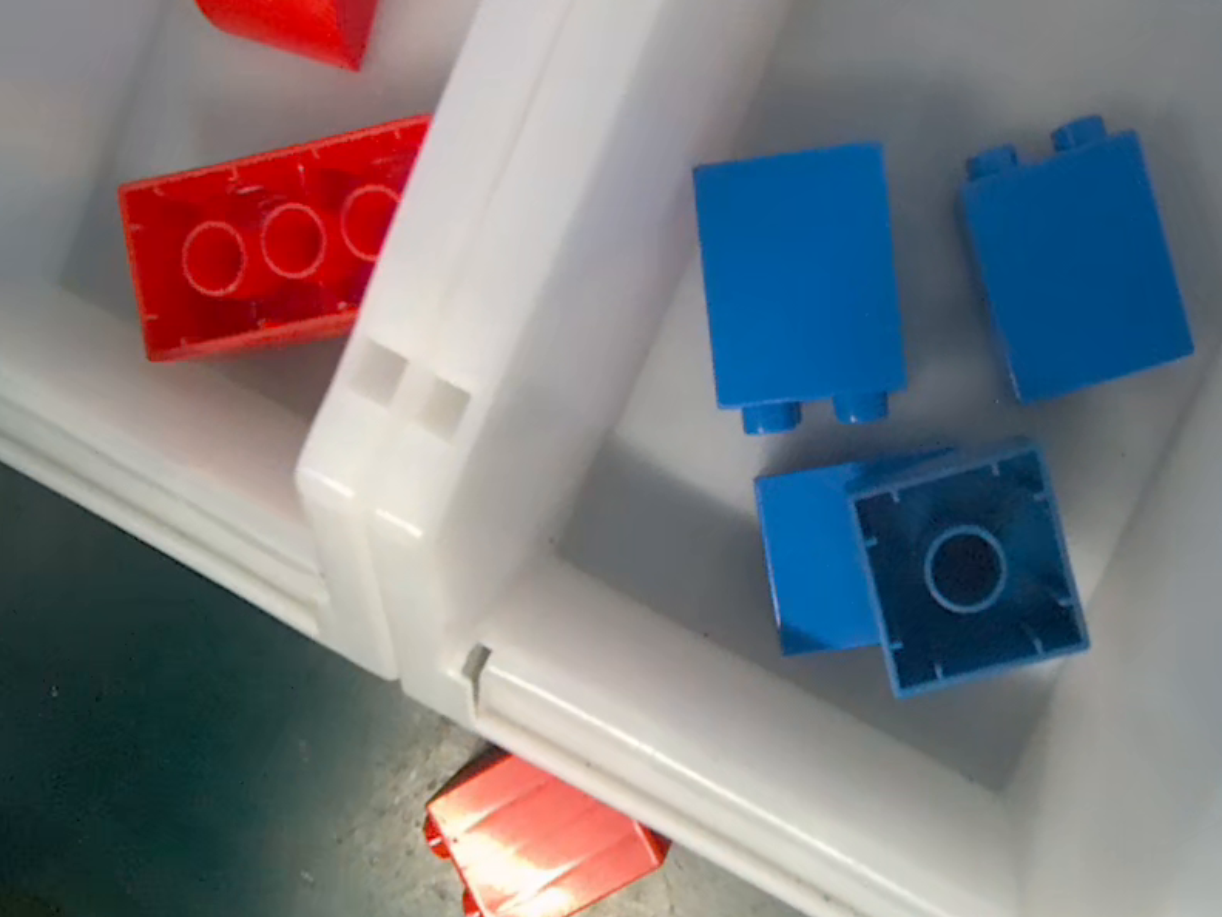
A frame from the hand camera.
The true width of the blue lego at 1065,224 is 3 cm.
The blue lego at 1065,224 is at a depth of 18 cm.
